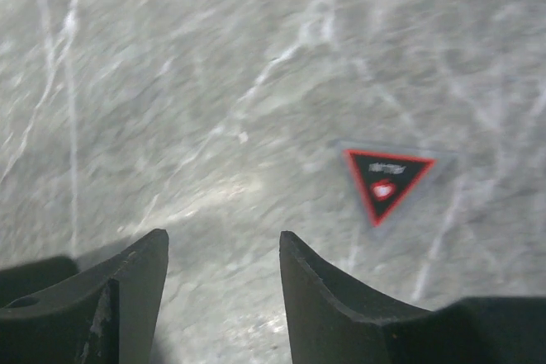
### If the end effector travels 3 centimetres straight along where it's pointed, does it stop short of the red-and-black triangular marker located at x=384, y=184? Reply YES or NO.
YES

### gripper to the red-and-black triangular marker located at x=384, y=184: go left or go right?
right

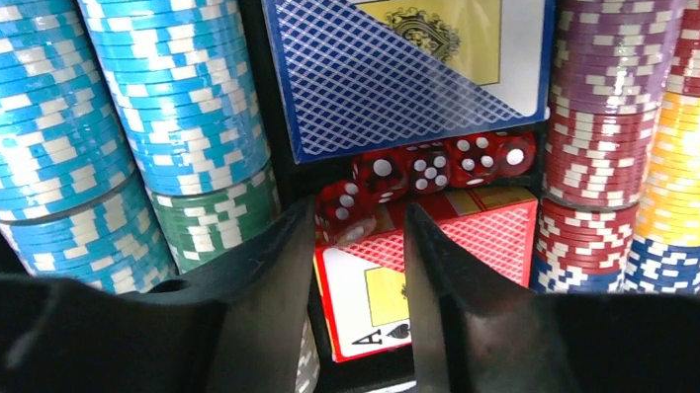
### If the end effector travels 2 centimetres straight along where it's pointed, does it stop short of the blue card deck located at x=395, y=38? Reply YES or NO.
YES

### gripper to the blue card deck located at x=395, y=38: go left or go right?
right

